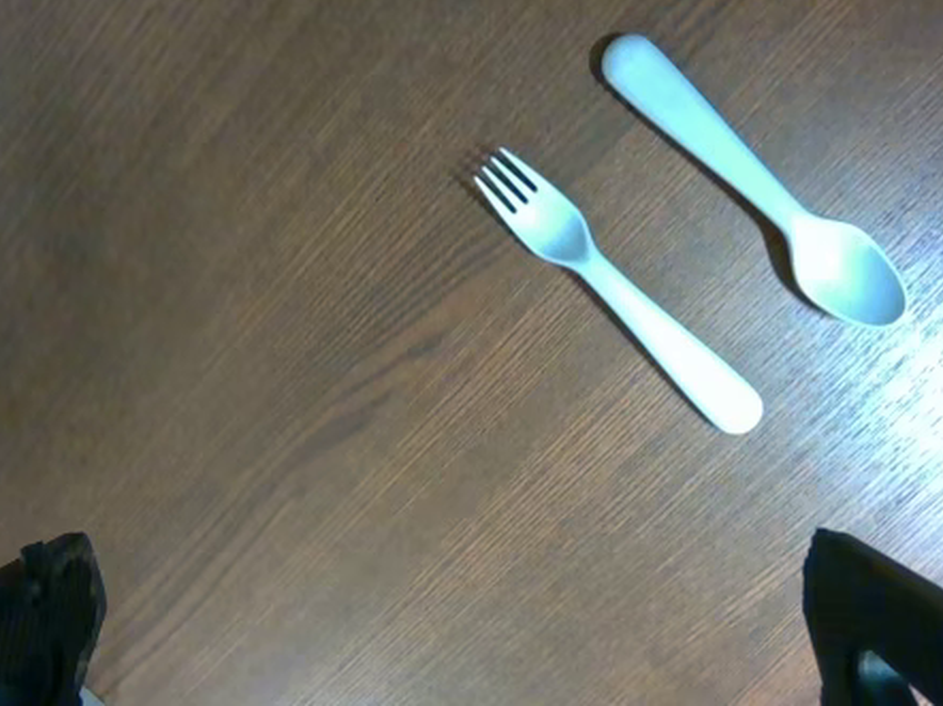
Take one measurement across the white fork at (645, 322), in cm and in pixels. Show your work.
True size ≈ 16.0 cm
Endpoints: (487, 164), (751, 428)
Size in the image = √((751 - 487)² + (428 - 164)²) = 373 px
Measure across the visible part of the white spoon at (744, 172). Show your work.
True size ≈ 16.1 cm
Endpoints: (613, 41), (892, 320)
Size in the image = √((892 - 613)² + (320 - 41)²) = 395 px
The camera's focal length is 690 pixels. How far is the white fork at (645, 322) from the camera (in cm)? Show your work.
Distance from the camera = focal length · true size / size in the image = 690 · 16.0 / 373 = 29.6 cm
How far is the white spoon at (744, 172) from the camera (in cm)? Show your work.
Distance from the camera = focal length · true size / size in the image = 690 · 16.1 / 395 = 28.1 cm
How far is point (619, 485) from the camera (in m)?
0.312
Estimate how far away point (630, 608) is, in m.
0.321
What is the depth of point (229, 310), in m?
0.314
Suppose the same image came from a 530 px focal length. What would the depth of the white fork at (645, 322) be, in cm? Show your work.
Distance from the camera = focal length · true size / size in the image = 530 · 16.0 / 373 = 22.7 cm
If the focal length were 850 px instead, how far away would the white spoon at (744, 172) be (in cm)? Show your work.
Distance from the camera = focal length · true size / size in the image = 850 · 16.1 / 395 = 34.6 cm
